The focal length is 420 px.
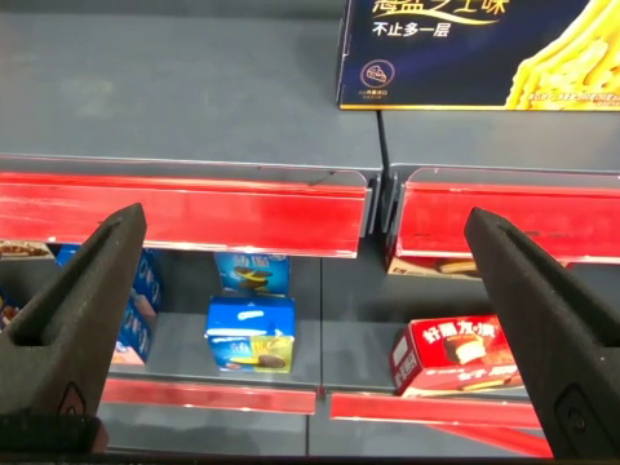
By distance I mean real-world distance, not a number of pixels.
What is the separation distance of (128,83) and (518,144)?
21.9 cm

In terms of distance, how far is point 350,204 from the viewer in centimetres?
21.2

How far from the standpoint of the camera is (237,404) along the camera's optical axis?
55.9 centimetres

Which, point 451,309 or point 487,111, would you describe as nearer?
point 487,111

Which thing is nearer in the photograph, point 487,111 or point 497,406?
point 487,111

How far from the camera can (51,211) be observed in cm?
21.3

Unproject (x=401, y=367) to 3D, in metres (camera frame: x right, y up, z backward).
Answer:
(0.111, -0.167, -0.529)

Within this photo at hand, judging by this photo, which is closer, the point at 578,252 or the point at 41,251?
the point at 578,252

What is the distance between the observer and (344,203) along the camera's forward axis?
0.21m

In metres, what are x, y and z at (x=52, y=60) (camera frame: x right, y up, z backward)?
(-0.162, 0.109, -0.252)

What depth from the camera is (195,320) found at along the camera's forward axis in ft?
1.91

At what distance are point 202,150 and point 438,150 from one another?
12.1 cm

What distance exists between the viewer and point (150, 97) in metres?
0.23

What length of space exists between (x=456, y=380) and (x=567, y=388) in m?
0.45

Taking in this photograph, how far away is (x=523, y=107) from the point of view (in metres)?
0.24

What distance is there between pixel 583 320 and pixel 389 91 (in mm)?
166

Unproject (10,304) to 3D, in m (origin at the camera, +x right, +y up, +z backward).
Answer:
(-0.387, -0.093, -0.515)

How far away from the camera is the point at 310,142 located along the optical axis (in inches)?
8.67

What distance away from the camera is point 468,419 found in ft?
1.84

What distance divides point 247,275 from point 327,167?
0.38 m

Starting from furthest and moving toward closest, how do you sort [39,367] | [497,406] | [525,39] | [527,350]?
1. [497,406]
2. [525,39]
3. [527,350]
4. [39,367]

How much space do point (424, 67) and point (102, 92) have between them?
0.588 ft

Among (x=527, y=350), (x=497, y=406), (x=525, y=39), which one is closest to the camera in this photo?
(x=527, y=350)
